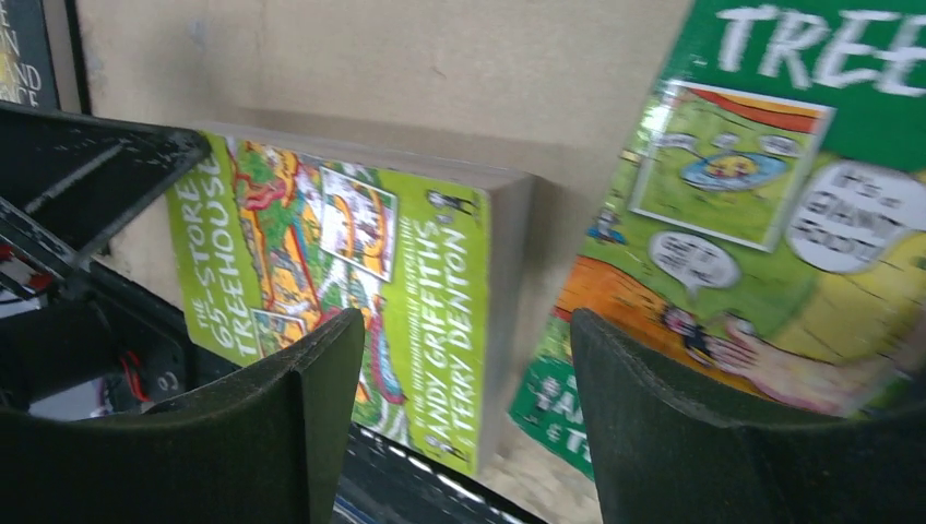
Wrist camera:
1. Is the book @ column 322, row 226 left or right of the gripper, and by how much in millimeters?
Left by 62 millimetres.
2. After going 100 millimetres forward, am I still short of the book @ column 322, row 226? (yes/no)
No.
